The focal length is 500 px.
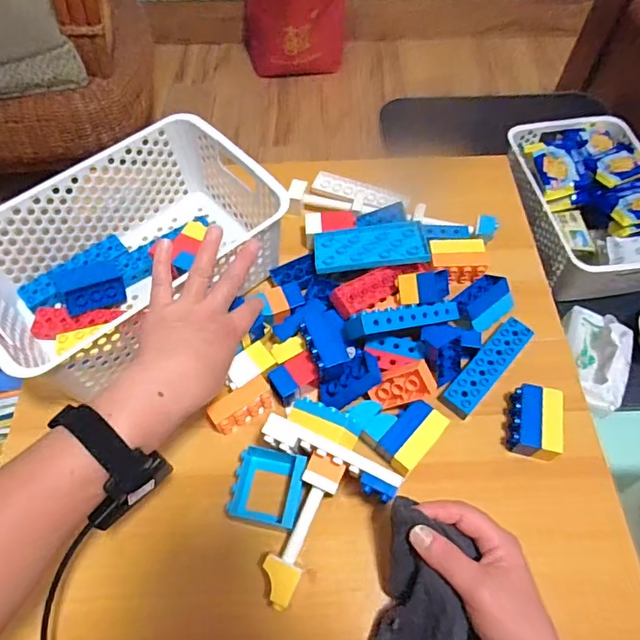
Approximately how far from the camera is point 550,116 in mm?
888

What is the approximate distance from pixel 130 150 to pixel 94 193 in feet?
0.21

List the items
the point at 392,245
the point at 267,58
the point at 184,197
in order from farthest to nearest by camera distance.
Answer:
the point at 267,58 > the point at 184,197 > the point at 392,245

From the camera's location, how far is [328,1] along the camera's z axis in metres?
1.54

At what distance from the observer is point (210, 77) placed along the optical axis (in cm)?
166.4

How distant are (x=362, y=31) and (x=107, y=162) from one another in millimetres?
1522

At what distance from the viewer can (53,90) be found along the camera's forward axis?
1.06 metres

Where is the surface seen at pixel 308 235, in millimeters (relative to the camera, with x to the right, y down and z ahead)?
(-14, -102, 605)

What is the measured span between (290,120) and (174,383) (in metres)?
1.35

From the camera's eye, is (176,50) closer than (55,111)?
No

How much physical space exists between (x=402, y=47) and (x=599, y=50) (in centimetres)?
82.9

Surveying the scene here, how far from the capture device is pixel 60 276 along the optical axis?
0.59 metres

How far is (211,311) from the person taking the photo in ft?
1.45

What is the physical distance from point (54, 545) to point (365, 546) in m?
0.26

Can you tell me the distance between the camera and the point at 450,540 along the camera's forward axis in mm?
396

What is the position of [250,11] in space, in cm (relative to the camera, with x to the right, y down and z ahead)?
(-22.6, -100.4, 162.0)

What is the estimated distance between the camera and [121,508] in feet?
1.31

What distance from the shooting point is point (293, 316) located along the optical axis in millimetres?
552

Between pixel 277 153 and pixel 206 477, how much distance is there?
116.4 cm

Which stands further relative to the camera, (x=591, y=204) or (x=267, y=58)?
(x=267, y=58)

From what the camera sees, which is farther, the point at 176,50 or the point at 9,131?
the point at 176,50

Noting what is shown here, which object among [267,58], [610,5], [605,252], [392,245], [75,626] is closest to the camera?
[75,626]

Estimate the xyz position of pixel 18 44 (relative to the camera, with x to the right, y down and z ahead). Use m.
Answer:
(-0.604, -0.551, 0.995)
